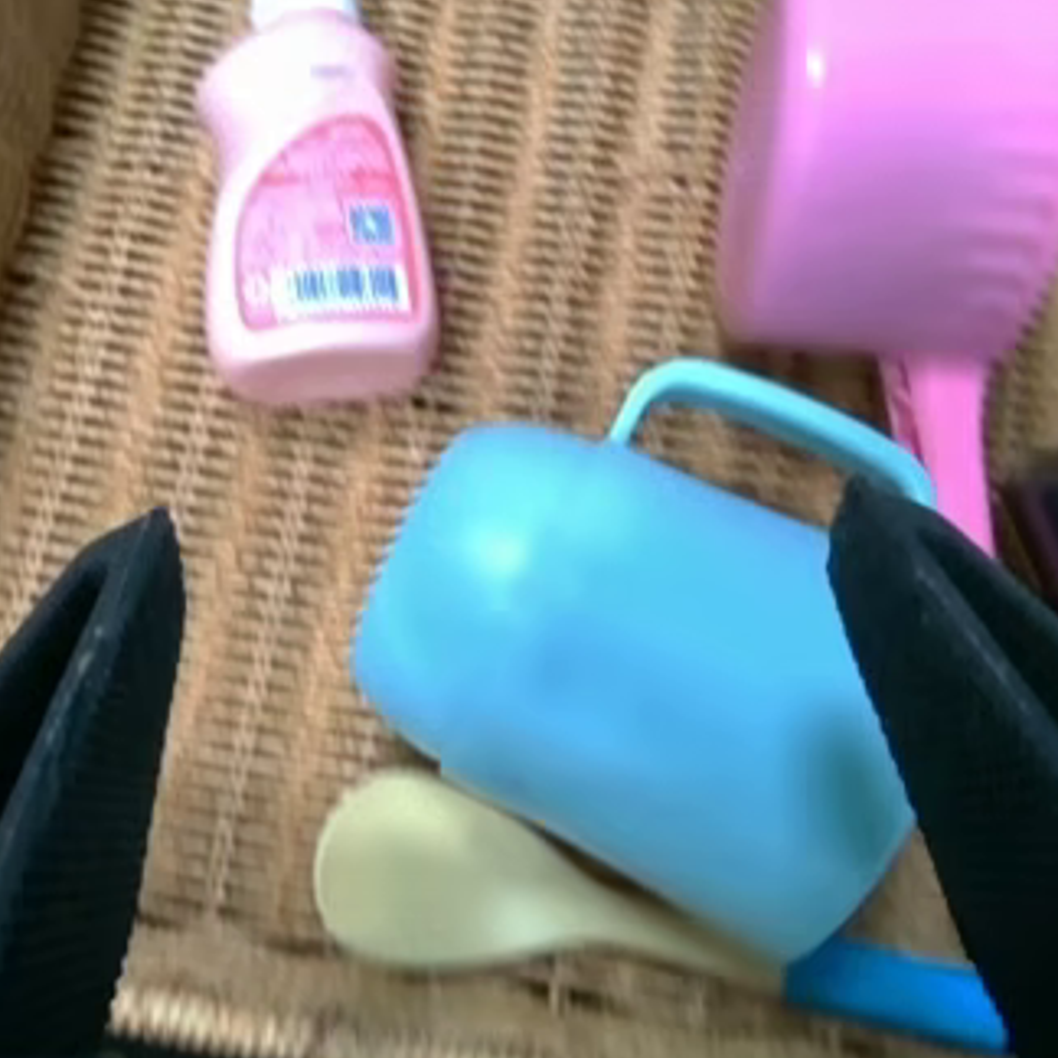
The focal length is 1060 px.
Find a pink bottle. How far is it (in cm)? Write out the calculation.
Location: (311, 197)
Edge pixels: (217, 198), (413, 190)
Span in pixels = sqrt((413 - 217)**2 + (198 - 190)**2) = 196 px
Physical span ~ 4.7 cm
Distance = focal length * physical span / span in pixels = 1060 * 4.7 / 196 = 25.4 cm
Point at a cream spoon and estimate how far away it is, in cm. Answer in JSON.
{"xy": [491, 899], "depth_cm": 22.6}
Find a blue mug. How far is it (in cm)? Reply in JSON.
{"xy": [654, 703], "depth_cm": 18.5}
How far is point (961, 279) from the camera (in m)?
0.206
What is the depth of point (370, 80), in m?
0.260
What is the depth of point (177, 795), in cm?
24.9
